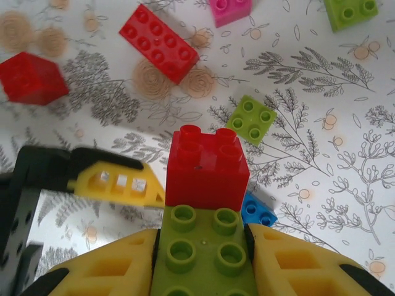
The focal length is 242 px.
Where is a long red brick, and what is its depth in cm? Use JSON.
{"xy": [158, 43], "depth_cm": 19.9}
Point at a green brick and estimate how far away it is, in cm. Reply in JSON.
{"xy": [200, 247], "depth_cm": 8.1}
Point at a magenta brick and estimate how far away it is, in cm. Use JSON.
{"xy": [230, 10], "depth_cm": 19.1}
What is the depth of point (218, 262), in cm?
7.4
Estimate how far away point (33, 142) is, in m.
0.242
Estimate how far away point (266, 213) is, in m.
0.204
